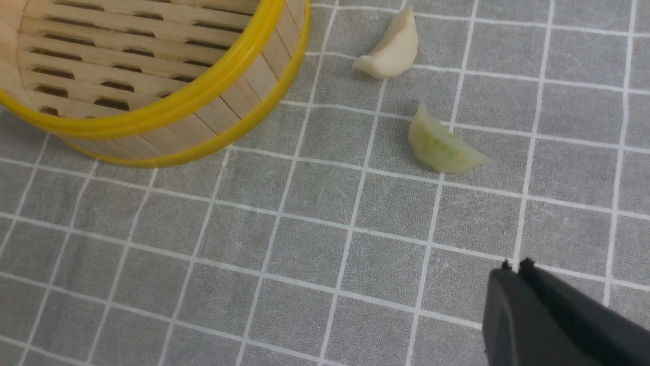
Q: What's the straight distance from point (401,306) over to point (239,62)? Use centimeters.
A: 17.4 cm
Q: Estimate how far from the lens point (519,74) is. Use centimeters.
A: 30.3 cm
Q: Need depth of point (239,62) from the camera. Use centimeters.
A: 27.2 cm
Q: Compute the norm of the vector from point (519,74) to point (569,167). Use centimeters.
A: 7.0 cm
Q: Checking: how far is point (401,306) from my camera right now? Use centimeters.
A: 27.3 cm
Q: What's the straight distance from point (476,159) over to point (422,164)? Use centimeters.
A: 3.5 cm
